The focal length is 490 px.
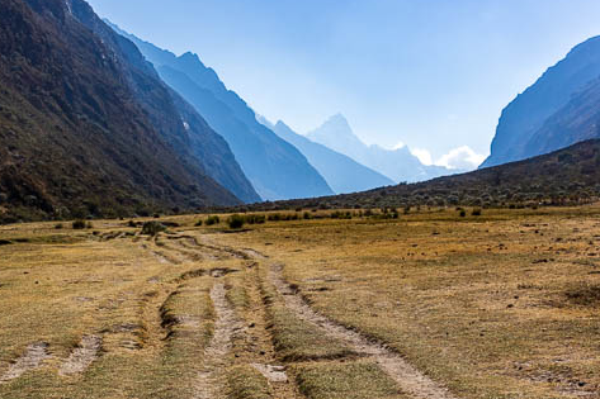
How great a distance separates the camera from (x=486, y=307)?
17336 mm

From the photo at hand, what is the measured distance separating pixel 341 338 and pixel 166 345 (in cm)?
565

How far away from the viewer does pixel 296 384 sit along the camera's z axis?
39.8 ft

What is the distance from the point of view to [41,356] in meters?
14.9

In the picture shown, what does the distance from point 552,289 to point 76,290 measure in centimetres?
2210

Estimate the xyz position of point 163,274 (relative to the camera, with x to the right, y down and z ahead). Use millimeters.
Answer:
(-8390, 4618, 30478)

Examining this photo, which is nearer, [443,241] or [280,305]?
[280,305]

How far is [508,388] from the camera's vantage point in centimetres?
1055

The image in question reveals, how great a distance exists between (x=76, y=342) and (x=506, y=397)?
1313cm

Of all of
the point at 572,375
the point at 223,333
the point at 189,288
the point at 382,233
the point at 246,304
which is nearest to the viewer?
the point at 572,375

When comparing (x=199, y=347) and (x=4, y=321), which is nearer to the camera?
(x=199, y=347)

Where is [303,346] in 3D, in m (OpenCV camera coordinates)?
(0.12, 4.48, 14.87)

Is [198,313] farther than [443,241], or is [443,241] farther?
[443,241]

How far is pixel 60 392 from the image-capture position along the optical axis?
12.1 m

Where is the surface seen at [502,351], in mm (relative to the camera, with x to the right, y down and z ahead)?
(5457, 4097, 12915)

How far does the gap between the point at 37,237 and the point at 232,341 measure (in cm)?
4455

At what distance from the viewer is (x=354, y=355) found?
1388 cm

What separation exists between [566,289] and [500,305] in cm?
311

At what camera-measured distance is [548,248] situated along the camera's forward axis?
28.3m

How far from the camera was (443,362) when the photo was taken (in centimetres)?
1249

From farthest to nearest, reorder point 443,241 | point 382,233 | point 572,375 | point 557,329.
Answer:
point 382,233 → point 443,241 → point 557,329 → point 572,375

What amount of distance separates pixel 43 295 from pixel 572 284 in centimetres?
2343

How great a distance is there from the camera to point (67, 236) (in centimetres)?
5606
